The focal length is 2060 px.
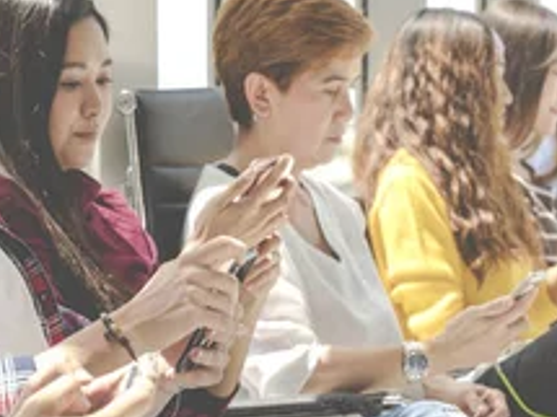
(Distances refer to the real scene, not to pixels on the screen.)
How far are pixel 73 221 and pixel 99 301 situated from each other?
13 cm

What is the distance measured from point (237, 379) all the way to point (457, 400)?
26.0 inches

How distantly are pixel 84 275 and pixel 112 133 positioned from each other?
131 cm

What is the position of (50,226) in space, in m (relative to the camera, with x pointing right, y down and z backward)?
(-0.29, 0.02, -2.65)

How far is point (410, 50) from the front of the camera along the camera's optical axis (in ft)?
12.8

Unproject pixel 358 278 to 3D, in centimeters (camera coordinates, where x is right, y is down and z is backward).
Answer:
(13, 11, -332)

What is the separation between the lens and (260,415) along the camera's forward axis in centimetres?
284

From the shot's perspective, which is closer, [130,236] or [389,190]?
[130,236]

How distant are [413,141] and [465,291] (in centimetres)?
29

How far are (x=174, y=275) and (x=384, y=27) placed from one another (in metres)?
3.63

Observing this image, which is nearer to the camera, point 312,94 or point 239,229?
point 239,229

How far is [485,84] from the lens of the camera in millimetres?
3891

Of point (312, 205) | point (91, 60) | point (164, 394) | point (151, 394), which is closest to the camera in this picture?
point (151, 394)

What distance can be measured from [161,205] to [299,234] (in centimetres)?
26

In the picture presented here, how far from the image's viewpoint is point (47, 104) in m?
2.77

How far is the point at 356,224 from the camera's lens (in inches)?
136

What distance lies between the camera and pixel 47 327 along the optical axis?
2451 mm

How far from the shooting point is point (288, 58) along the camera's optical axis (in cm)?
335

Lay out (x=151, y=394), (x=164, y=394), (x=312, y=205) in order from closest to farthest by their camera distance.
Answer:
(x=151, y=394) < (x=164, y=394) < (x=312, y=205)

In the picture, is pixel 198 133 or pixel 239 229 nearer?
pixel 239 229

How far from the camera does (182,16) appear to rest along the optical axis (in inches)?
188

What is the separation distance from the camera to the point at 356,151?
3.89 m

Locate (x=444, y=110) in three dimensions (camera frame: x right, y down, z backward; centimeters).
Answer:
(31, -18, -382)
